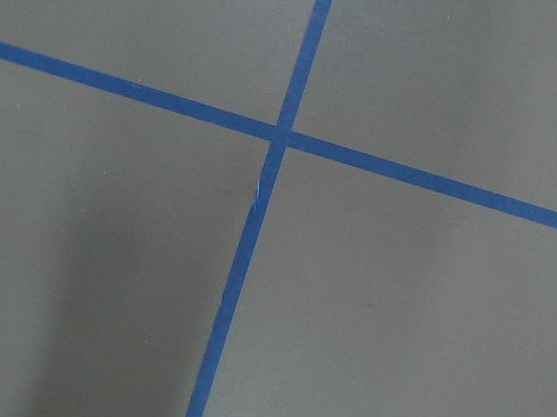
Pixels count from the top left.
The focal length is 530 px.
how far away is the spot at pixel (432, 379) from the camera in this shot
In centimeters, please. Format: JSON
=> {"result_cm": 32.7}
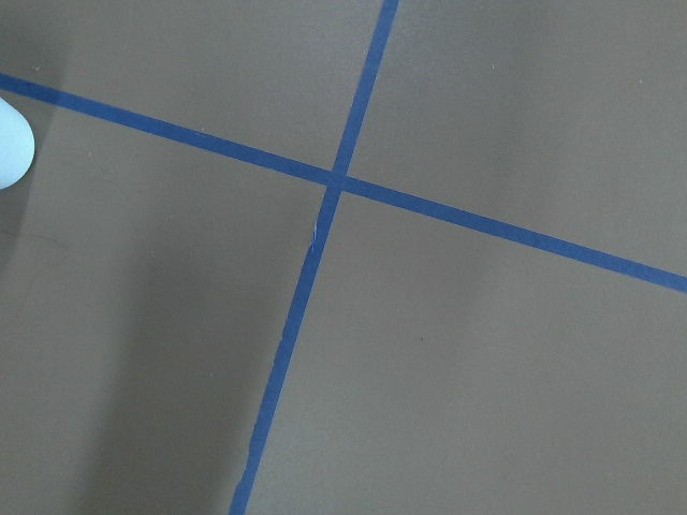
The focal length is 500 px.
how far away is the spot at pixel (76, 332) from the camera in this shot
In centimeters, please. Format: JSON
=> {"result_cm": 32.1}
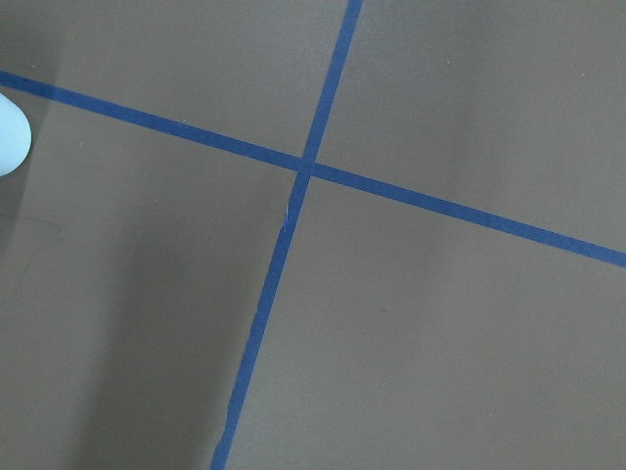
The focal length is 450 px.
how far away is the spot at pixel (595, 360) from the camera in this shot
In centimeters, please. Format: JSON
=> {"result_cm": 33.6}
